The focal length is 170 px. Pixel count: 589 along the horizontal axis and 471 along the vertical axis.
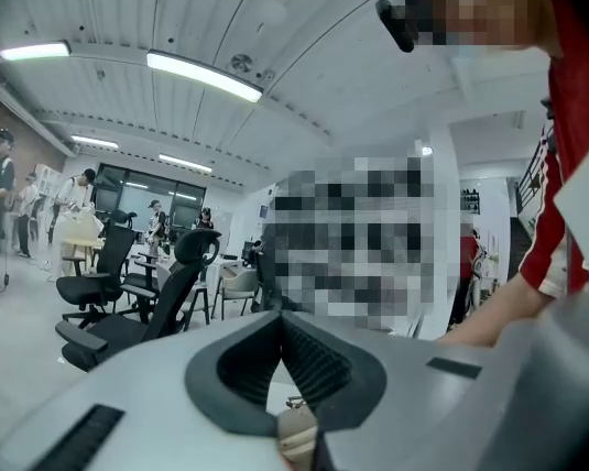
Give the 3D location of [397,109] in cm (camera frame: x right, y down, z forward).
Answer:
(133.4, -154.9, 161.8)

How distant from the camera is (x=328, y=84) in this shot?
1455 millimetres

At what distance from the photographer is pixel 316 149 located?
9.265ft

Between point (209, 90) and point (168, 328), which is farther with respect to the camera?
point (209, 90)

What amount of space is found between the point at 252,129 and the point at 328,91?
138.6 centimetres

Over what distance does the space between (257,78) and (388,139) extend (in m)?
1.867

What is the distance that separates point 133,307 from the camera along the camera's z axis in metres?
1.381

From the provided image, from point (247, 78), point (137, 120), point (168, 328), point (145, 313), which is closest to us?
point (168, 328)

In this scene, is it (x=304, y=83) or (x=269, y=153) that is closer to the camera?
(x=304, y=83)

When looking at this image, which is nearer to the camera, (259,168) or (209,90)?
(209,90)

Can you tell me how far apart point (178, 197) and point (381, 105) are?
5.005m

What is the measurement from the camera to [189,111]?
1.899m

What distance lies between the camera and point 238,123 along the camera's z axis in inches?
89.01

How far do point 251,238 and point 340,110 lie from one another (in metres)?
4.156

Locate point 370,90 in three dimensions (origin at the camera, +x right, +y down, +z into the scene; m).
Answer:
(0.898, -1.609, 1.440)

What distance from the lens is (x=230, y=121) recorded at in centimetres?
220.8

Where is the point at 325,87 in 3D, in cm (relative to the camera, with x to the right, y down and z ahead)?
(39.3, -167.6, 150.7)

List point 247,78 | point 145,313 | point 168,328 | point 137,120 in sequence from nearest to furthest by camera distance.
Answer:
1. point 168,328
2. point 145,313
3. point 247,78
4. point 137,120

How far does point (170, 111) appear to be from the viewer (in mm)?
1831

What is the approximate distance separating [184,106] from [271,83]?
1427 millimetres

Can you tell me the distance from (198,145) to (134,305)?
3152mm

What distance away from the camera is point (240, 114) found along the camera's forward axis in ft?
6.775

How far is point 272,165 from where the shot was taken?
3672 millimetres
